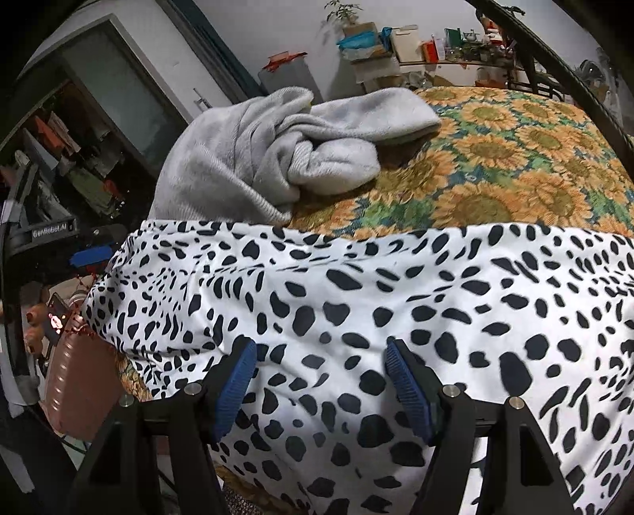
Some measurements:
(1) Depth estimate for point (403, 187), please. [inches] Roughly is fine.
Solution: 8 inches
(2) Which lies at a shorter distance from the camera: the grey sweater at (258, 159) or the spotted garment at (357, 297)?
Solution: the spotted garment
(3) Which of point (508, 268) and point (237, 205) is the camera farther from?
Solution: point (237, 205)
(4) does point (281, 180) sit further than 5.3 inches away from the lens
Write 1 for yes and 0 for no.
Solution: 1
